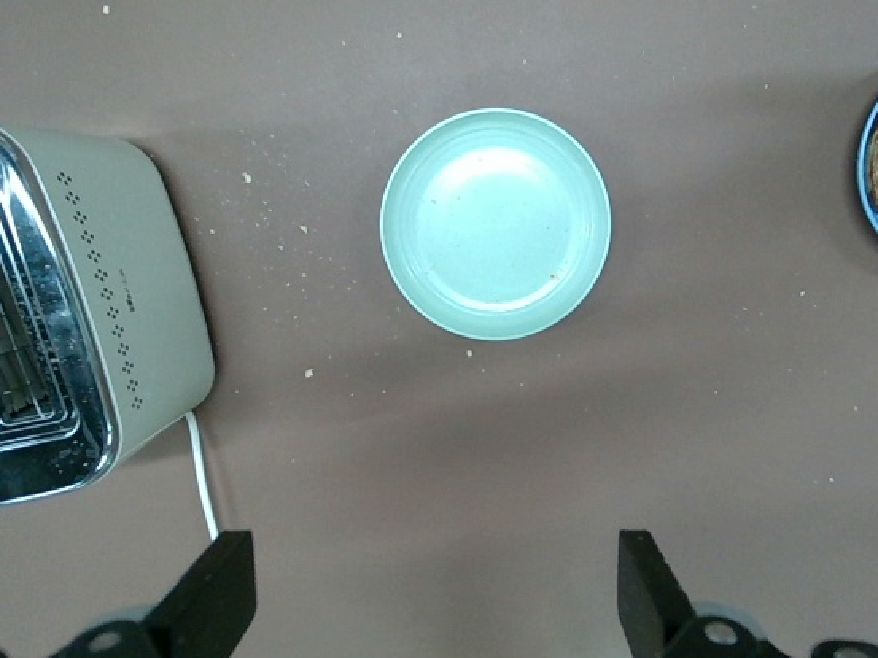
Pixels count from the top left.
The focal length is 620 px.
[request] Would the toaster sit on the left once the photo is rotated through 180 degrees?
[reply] no
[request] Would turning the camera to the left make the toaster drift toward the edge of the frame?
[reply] no
